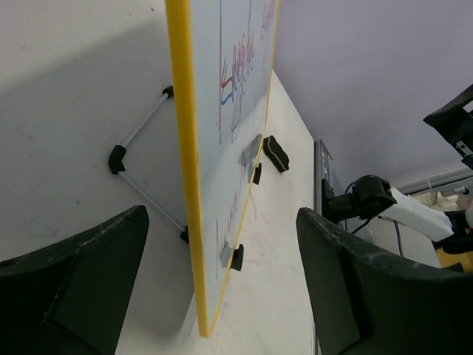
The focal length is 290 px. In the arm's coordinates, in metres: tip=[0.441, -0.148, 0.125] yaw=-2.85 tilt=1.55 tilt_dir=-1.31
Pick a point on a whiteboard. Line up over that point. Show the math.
Whiteboard: pixel (222, 41)
Spot straight below the gripper: (209, 217)
Error right in the image ≈ -0.050 m, after correcting for the viewing angle (in raw pixels, the point is right of the landing spot)
Error up in the image ≈ 0.048 m
Image right, in the arm's axes = (cos(yaw), sin(yaw)) = (cos(-2.85), sin(-2.85)) = (-0.958, -0.287)
Image up, in the arm's axes = (-sin(yaw), cos(yaw)) = (0.287, -0.958)
Move = error right × image right + error up × image up = -0.050 × (-0.958, -0.287) + 0.048 × (0.287, -0.958) = (0.062, -0.032) m
Goal = tip + move = (0.441, -0.148) + (0.062, -0.032) = (0.503, -0.180) m
Length of the move = √(0.062² + (-0.032)²) = 0.070 m
Lined up before moving (within 0.02 m)? 0.070 ≥ 0.02, so no
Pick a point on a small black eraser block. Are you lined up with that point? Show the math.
Small black eraser block: pixel (273, 151)
Spot straight below the gripper: (209, 217)
Error right in the image ≈ 0.256 m
Error up in the image ≈ 0.283 m
Image right, in the arm's axes = (cos(yaw), sin(yaw)) = (cos(-2.85), sin(-2.85)) = (-0.958, -0.287)
Image up, in the arm's axes = (-sin(yaw), cos(yaw)) = (0.287, -0.958)
Move = error right × image right + error up × image up = 0.256 × (-0.958, -0.287) + 0.283 × (0.287, -0.958) = (-0.164, -0.345) m
Goal = tip + move = (0.441, -0.148) + (-0.164, -0.345) = (0.277, -0.493) m
Length of the move = √((-0.164)² + (-0.345)²) = 0.382 m
Lined up (within 0.02 m)? 0.382 ≥ 0.02, so no
